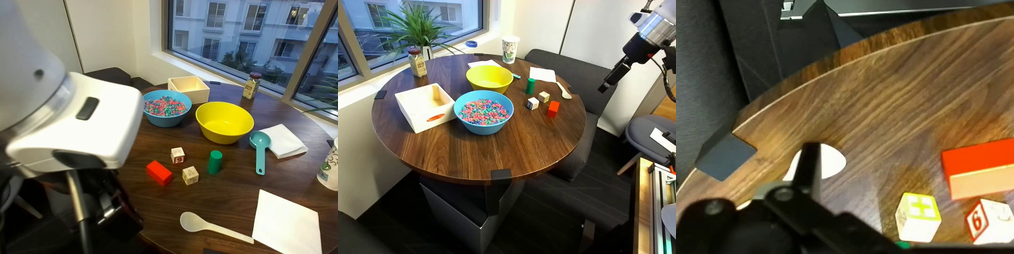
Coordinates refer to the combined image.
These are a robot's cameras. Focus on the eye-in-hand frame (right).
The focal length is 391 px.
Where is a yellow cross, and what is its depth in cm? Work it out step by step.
Pixel: (917, 217)
Opposite edges: (895, 216), (941, 219)
Apparent size = sqrt((941 - 895)^2 + (219 - 216)^2) = 46 px
Real size: about 4.2 cm
Depth = focal length * real size / apparent size = 391 * 4.2 / 46 = 35.7 cm
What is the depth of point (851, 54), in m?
0.27
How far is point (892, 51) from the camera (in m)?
0.26
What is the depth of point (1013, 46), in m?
0.27
